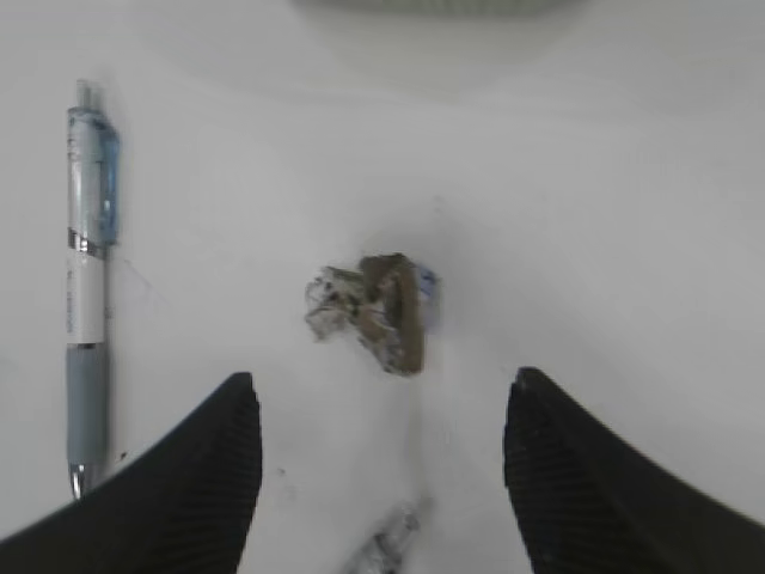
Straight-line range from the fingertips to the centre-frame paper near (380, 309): 0.05 metres.
